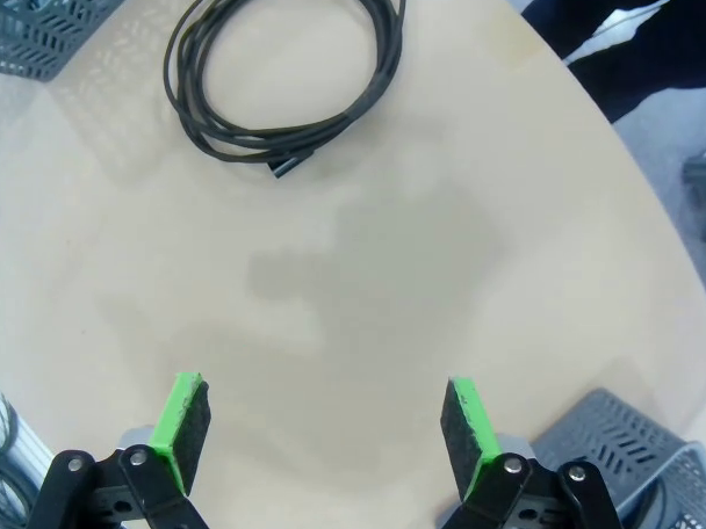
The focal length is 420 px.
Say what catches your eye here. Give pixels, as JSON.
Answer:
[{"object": "cable", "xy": [283, 80]}]

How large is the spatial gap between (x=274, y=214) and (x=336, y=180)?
1.96 inches

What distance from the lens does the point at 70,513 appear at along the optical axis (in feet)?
0.218

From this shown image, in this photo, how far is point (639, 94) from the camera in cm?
65.5

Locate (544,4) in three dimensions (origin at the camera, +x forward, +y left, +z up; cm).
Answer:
(69.0, -38.9, 53.8)

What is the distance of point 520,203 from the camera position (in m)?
0.292

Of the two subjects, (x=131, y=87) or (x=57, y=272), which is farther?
(x=57, y=272)

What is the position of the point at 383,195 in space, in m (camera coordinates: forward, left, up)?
(0.294, -0.021, 0.048)

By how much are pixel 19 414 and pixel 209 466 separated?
0.230 metres

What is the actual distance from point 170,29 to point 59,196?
0.544ft

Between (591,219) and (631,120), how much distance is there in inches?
44.86

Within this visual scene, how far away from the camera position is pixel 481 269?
30.0 centimetres

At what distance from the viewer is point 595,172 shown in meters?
0.288

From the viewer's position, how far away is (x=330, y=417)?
12.48 inches

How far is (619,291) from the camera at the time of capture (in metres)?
0.300

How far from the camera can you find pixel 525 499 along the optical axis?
8.4 centimetres

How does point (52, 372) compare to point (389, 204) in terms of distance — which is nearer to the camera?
point (389, 204)
